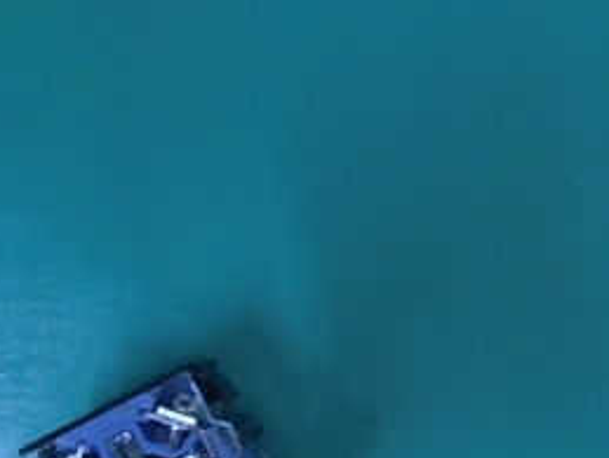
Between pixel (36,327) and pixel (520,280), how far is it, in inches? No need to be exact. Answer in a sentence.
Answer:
The straight-line distance between pixel (520,280) and pixel (36,327) is 4 inches.
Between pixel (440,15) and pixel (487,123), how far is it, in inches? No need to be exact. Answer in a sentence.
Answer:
The straight-line distance between pixel (487,123) and pixel (440,15) is 1 inch.
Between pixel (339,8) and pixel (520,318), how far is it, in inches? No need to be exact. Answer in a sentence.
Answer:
The straight-line distance between pixel (520,318) and pixel (339,8) is 3 inches.
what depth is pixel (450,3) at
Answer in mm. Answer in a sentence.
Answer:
In camera coordinates, pixel (450,3) has a depth of 212 millimeters.
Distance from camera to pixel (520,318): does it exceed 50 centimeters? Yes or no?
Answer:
No.
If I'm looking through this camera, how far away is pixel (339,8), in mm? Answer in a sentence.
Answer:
Measured from the camera, pixel (339,8) is 213 millimeters away.
